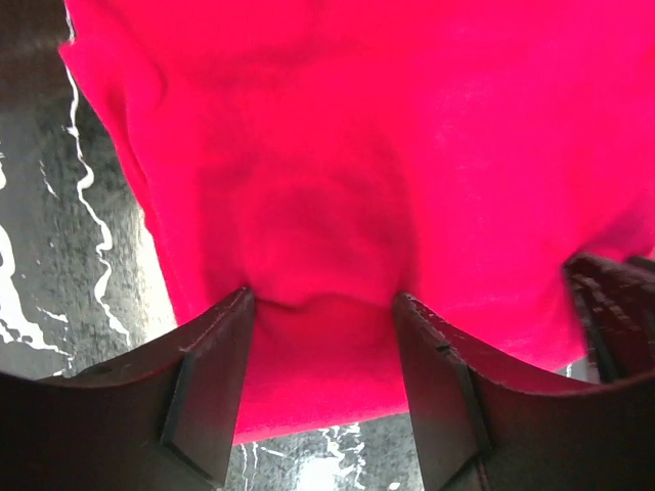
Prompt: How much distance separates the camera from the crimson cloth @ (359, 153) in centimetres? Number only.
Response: 13.1

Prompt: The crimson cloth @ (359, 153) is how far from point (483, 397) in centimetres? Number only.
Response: 8.8

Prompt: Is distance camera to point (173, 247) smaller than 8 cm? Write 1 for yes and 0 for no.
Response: 0

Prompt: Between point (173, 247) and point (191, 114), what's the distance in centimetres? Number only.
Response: 4.4

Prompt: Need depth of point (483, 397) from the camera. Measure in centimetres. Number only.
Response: 6.4

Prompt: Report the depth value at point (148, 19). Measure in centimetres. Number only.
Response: 11.7

